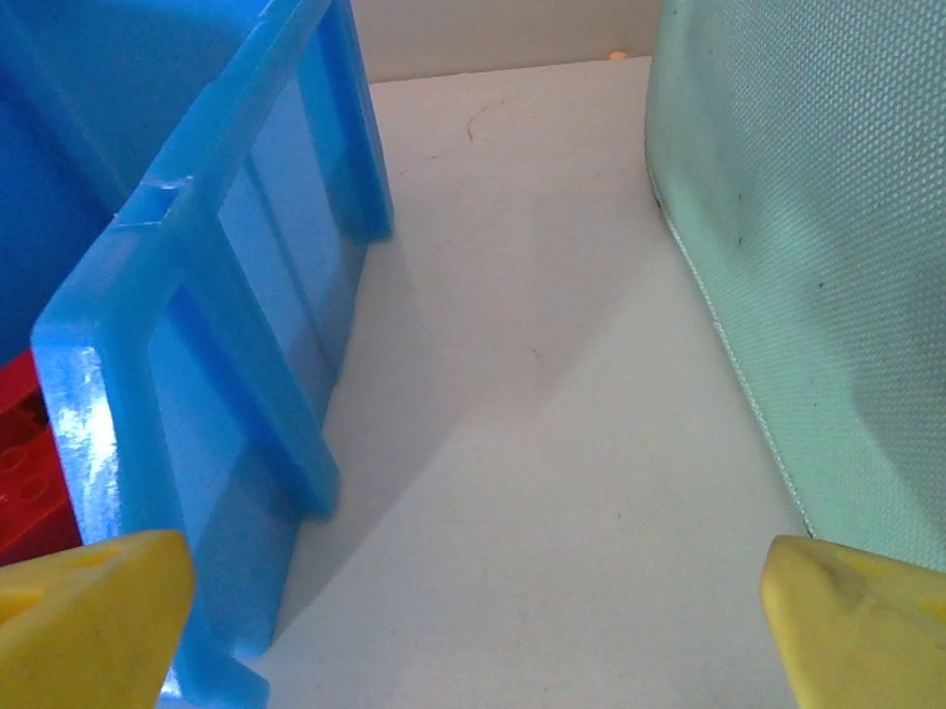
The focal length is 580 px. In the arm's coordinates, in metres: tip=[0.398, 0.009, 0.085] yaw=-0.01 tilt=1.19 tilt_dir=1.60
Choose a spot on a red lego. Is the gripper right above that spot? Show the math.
Red lego: at (37, 520)
Spot straight below the gripper: (501, 671)
Offset right in the picture: about -0.131 m
Offset up in the picture: about 0.036 m
Picture right, in the arm's axes = (cos(yaw), sin(yaw)) = (cos(-0.01), sin(-0.01)) = (1.000, -0.010)
Picture up, in the arm's axes = (-sin(yaw), cos(yaw)) = (0.010, 1.000)
Move = offset right * picture right + offset up * picture up = -0.131 * (1.000, -0.010) + 0.036 * (0.010, 1.000) = (-0.131, 0.037) m
Target = tip + move = (0.398, 0.009) + (-0.131, 0.037) = (0.267, 0.046) m
Distance to move = sqrt((-0.131)^2 + 0.037^2) = 0.136 m
Lined up (within 0.02 m)? 0.136 >= 0.02, so no
